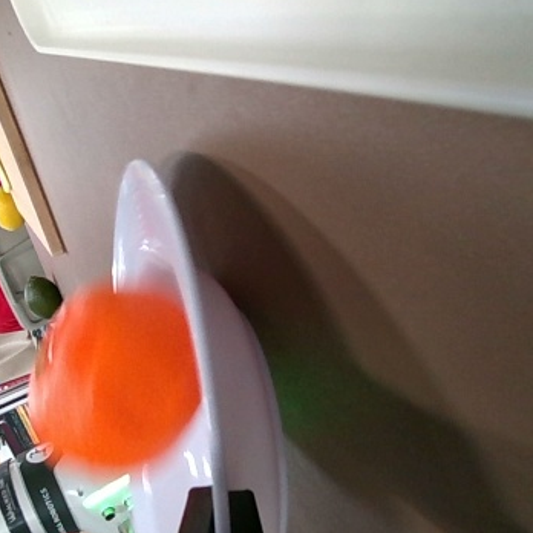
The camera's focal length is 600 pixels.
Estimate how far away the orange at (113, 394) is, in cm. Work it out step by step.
True size ≈ 5.9 cm
Edges: (103, 466), (130, 291)
Apparent size = √((130 − 103)² + (466 − 291)²) = 177 px
Distance from the camera = focal length × true size ÷ apparent size = 600 × 5.9 ÷ 177 = 20.0 cm
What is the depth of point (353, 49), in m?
0.105
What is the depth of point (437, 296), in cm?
12.0
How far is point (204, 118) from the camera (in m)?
0.187
